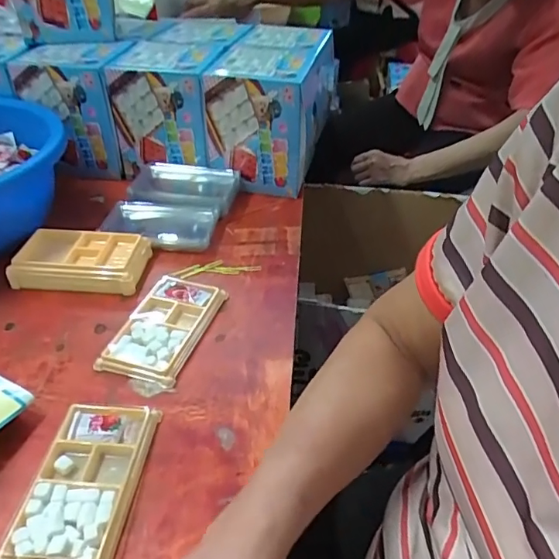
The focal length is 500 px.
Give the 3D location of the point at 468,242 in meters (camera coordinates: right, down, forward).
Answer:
(0.115, -0.022, 0.305)

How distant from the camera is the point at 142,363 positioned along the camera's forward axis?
46.5 centimetres

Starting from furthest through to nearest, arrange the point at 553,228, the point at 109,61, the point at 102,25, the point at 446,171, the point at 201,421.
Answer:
the point at 446,171
the point at 102,25
the point at 109,61
the point at 201,421
the point at 553,228

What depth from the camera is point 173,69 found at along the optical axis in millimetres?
666

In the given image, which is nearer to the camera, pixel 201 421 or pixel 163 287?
pixel 201 421

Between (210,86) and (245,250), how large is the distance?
226mm

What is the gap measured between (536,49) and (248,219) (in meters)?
0.67

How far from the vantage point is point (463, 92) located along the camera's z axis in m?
1.11

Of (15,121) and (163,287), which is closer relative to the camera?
(163,287)

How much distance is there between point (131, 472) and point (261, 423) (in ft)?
0.36

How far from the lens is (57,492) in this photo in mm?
366

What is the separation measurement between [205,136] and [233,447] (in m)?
0.46

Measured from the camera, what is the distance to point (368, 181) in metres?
1.05

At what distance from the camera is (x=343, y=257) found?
1.14 m

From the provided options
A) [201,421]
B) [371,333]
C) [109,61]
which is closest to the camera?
[371,333]

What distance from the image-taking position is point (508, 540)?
22.8 cm

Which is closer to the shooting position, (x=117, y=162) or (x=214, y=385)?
(x=214, y=385)

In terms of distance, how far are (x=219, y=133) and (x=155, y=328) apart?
1.065 ft

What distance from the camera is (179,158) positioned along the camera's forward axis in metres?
0.73

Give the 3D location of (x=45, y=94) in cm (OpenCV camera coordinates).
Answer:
(-33.0, -26.0, 70.4)

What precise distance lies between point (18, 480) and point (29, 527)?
0.05 metres

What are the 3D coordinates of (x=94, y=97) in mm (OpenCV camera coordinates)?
(-255, -251, 689)

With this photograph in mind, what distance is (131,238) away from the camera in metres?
0.60
